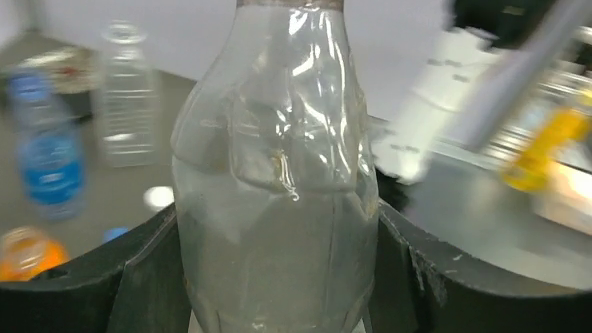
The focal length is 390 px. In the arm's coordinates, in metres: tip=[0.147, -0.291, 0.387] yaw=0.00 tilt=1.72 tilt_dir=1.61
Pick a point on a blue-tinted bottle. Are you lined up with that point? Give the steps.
Blue-tinted bottle: pixel (48, 152)
Going straight down, the gripper lands at: (279, 200)
Gap right in the picture ≈ -0.228 m
Gap up in the picture ≈ 0.232 m
Picture right, in the arm's axes = (cos(yaw), sin(yaw)) = (cos(0.00), sin(0.00)) = (1.000, 0.000)
Picture up, in the arm's axes = (-sin(yaw), cos(yaw)) = (0.000, 1.000)
Move = gap right * picture right + gap up * picture up = -0.228 * (1.000, 0.000) + 0.232 * (0.000, 1.000) = (-0.228, 0.232) m
Target = tip + move = (0.147, -0.291) + (-0.228, 0.232) = (-0.081, -0.059) m
Length of the move = sqrt((-0.228)^2 + 0.232^2) = 0.325 m
Lined up (within 0.02 m)? 0.325 >= 0.02, so no
